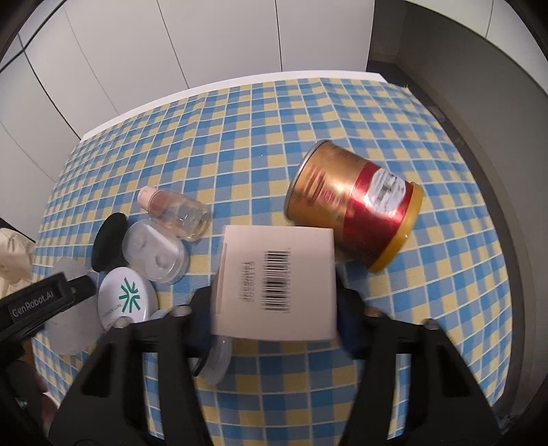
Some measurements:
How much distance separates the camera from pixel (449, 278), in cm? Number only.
10.2
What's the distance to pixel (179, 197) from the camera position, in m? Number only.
0.131
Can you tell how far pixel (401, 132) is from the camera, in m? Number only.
0.164
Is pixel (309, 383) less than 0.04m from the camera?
No
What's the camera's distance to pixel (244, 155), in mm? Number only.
161
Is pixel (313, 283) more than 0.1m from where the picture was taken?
No
